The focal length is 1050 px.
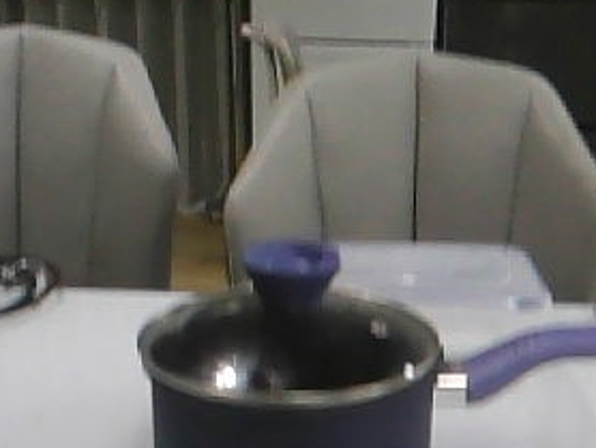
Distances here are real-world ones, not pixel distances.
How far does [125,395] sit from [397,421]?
265mm

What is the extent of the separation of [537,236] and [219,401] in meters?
0.881

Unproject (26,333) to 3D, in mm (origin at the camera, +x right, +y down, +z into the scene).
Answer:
(-221, 89, 860)

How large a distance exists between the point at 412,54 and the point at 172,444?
0.981 m

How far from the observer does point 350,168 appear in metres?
1.395

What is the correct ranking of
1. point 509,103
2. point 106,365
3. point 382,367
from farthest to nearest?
point 509,103 → point 106,365 → point 382,367

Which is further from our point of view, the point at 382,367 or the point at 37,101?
the point at 37,101

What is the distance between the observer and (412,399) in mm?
554

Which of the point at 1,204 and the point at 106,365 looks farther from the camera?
the point at 1,204

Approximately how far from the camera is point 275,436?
52.6 centimetres

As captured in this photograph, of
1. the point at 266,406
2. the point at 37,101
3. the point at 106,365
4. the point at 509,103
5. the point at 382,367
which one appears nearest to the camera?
the point at 266,406

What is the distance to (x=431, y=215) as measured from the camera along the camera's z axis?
4.604ft

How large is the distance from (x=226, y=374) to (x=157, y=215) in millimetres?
939

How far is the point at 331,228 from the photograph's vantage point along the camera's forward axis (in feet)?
4.549

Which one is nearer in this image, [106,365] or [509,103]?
[106,365]

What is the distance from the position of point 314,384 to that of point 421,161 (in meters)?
0.878

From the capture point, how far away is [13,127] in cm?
162.0

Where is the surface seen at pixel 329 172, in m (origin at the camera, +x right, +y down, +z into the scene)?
(0.041, -0.067, 1.388)

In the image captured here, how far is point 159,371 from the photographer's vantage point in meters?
0.549

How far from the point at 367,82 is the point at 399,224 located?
0.630 feet

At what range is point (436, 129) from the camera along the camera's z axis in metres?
1.407

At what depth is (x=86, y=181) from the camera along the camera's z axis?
159.1 centimetres

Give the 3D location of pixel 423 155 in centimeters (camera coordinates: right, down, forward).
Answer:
(16.7, -9.1, 141.1)
